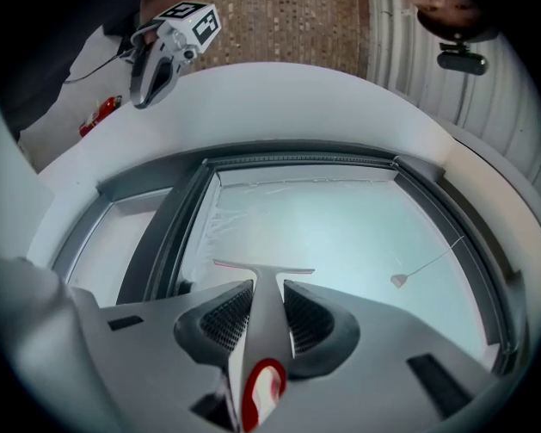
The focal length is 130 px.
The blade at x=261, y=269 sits 0.14 meters from the camera.
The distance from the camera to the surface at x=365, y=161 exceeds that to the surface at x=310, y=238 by 0.13 meters.
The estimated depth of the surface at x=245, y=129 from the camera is 0.38 meters.
